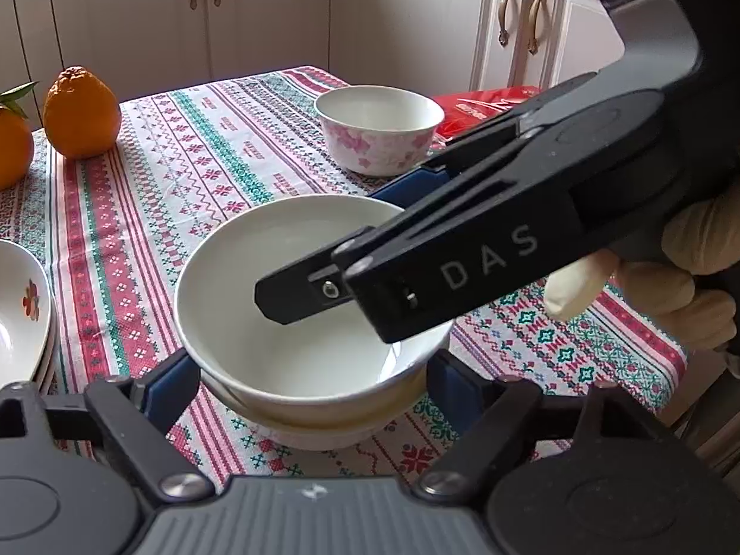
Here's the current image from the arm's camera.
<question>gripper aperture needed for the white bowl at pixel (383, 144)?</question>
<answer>Approximately 8.8 centimeters.</answer>
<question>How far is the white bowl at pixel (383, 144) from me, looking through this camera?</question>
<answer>The camera is 33.0 centimeters from the white bowl at pixel (383, 144).</answer>
